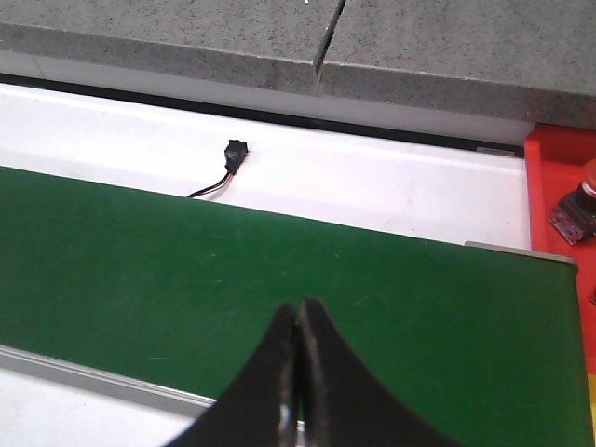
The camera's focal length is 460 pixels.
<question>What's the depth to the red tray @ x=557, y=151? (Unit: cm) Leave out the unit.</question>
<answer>45.9</answer>
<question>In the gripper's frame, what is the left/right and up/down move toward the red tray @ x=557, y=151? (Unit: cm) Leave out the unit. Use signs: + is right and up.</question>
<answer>25.4, -3.3</answer>
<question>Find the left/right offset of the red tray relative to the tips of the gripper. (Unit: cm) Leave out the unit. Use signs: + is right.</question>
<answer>25.4</answer>
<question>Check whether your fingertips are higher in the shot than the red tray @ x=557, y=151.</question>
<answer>no</answer>
